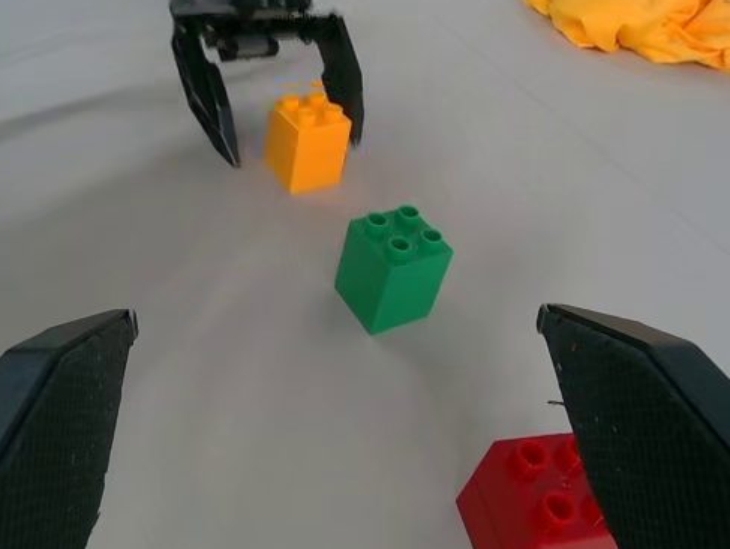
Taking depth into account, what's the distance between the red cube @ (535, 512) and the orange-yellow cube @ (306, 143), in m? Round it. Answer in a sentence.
Taking depth into account, the red cube @ (535, 512) and the orange-yellow cube @ (306, 143) are 0.20 m apart.
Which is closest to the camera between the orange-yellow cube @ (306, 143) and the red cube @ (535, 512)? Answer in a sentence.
Checking the orange-yellow cube @ (306, 143) against the red cube @ (535, 512), the one with less depth is the red cube.
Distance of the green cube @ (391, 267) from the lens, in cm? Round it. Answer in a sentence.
The range from the camera to the green cube @ (391, 267) is 23 cm.
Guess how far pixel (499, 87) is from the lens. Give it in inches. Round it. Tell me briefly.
The distance from the camera to pixel (499, 87) is 19 in.
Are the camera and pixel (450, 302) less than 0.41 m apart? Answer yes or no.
yes
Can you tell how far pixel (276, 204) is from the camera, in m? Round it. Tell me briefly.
The camera is separated from pixel (276, 204) by 0.30 m.
